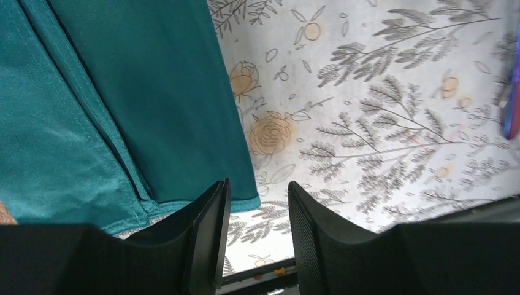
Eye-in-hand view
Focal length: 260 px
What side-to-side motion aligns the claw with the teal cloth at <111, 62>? Probably 76 millimeters to the left.
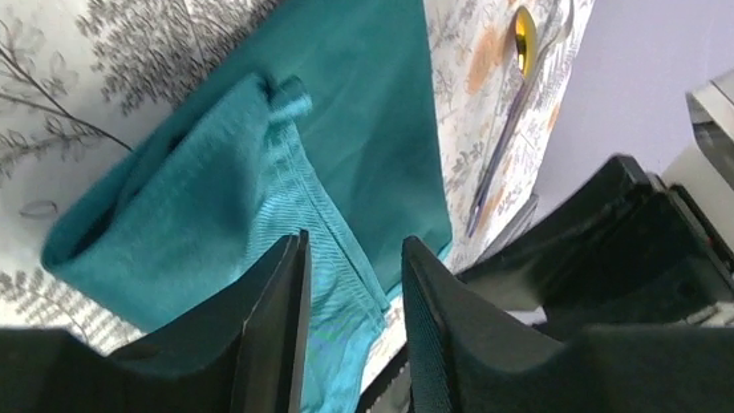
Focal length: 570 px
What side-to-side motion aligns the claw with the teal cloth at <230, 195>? Probably 36 millimeters to the left.
